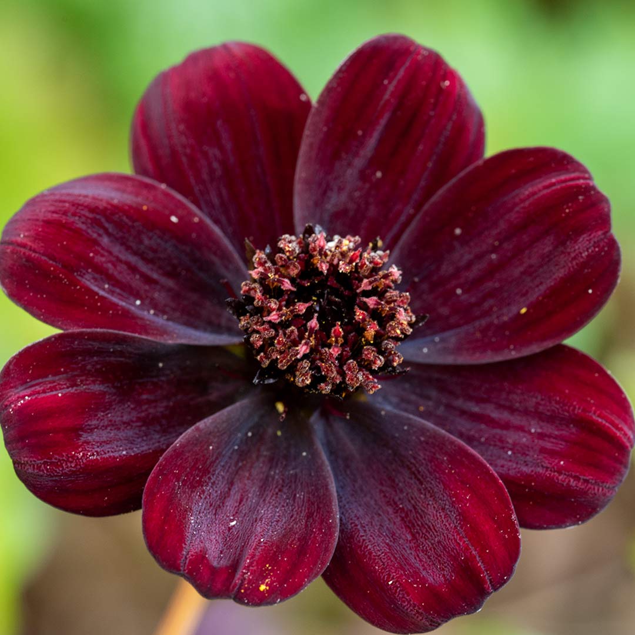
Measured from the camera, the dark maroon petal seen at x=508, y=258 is 7.8 cm away.
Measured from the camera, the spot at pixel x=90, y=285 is 7.1 cm away.
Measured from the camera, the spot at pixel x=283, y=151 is 8.1 cm away.
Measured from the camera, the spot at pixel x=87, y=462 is 6.8 cm away.
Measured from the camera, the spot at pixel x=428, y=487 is 7.3 cm away.
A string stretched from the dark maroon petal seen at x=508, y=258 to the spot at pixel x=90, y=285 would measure 2.8 cm.
